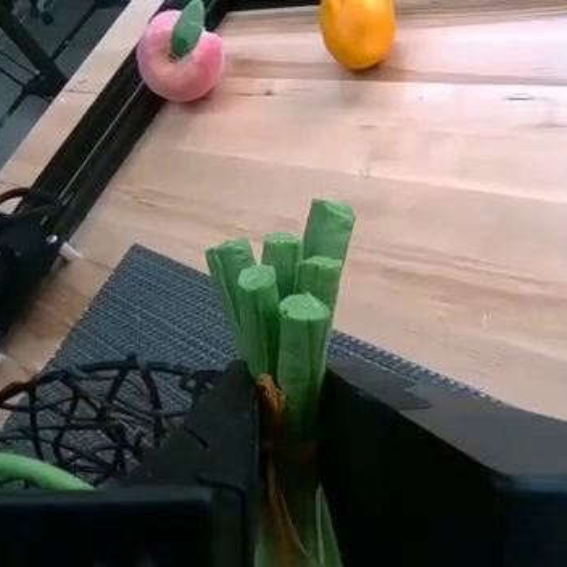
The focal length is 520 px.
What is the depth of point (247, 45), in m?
0.502
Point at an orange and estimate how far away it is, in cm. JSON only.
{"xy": [345, 29], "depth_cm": 38.4}
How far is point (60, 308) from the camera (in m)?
0.429
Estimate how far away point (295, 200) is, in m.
0.375
